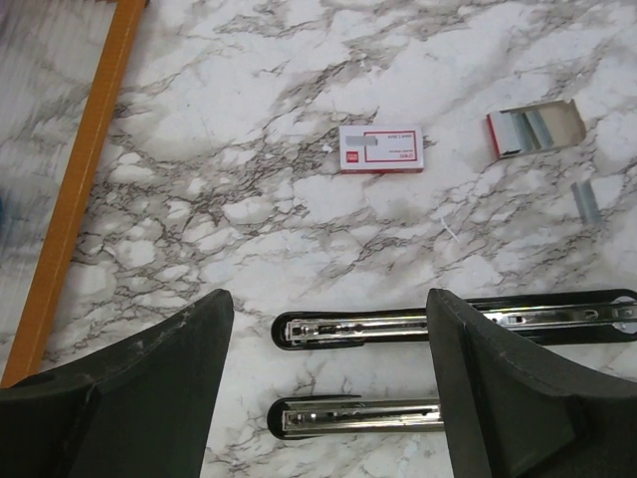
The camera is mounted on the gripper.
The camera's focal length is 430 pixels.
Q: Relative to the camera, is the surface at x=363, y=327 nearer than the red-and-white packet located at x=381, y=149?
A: yep
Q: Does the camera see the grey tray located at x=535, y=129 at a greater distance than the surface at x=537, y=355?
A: yep
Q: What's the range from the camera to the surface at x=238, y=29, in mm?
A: 393 millimeters
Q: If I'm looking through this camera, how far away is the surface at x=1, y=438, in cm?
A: 5.3 centimeters
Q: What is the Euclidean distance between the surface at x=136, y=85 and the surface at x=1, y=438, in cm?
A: 38.5 centimeters
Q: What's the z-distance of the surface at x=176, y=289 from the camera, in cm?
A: 34.3 centimeters
